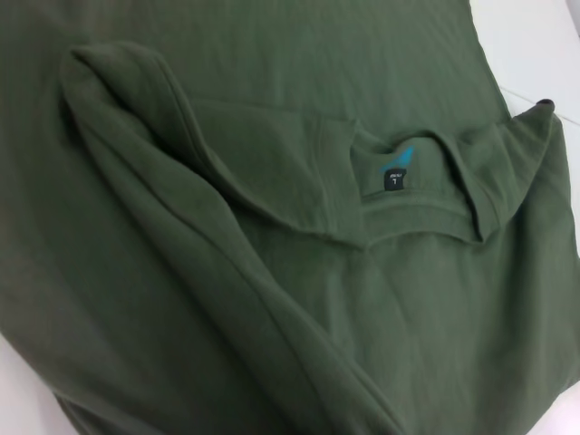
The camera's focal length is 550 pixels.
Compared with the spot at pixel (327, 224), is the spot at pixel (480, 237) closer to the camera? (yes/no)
no
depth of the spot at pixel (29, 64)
22.5 cm
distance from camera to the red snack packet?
no red snack packet visible
